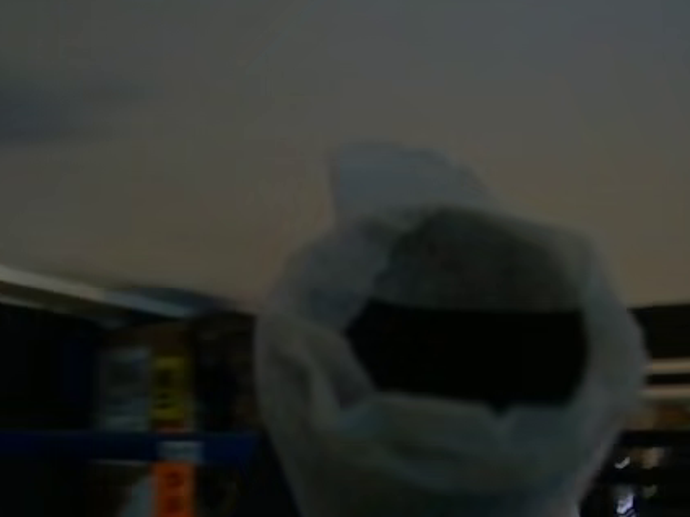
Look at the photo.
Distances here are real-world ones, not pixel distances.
> For the log: distance between the spot at pixel (114,286) and the spot at pixel (269,39)?
About 582 millimetres apart.
> Checking: how far is the spot at pixel (269,39) from my camera right now?
299 millimetres from the camera.
> What's the z-distance of the spot at pixel (96,394) from the camera?
850 millimetres or so.
> The spot at pixel (2,69): less than 600 millimetres from camera?
Yes
